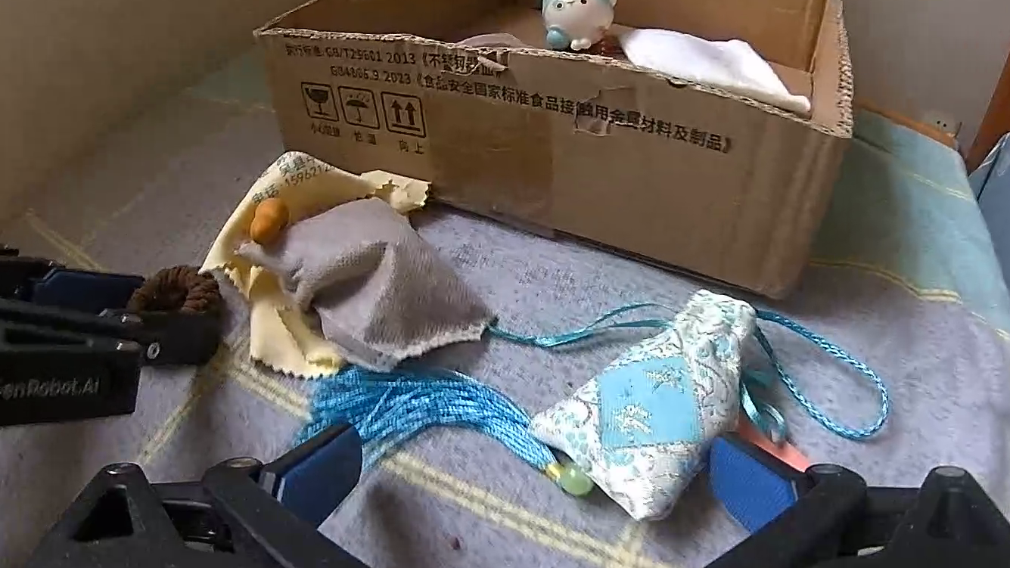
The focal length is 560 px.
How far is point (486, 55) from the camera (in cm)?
18.3
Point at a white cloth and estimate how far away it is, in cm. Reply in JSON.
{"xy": [729, 64], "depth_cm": 31.4}
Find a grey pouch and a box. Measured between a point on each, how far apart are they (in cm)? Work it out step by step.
Grey pouch: pixel (385, 296), depth ≈ 18.3 cm
Box: pixel (716, 184), depth ≈ 18.0 cm
Offset across the image ≈ 11.7 cm
Depth offset = 18.3 − 18.0 = 0.3 cm
Distance = √(offset across the image² + depth offset²) = √(11.7² + 0.3²) = 11.7 cm
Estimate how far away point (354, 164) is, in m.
0.252
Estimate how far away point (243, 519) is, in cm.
6.9
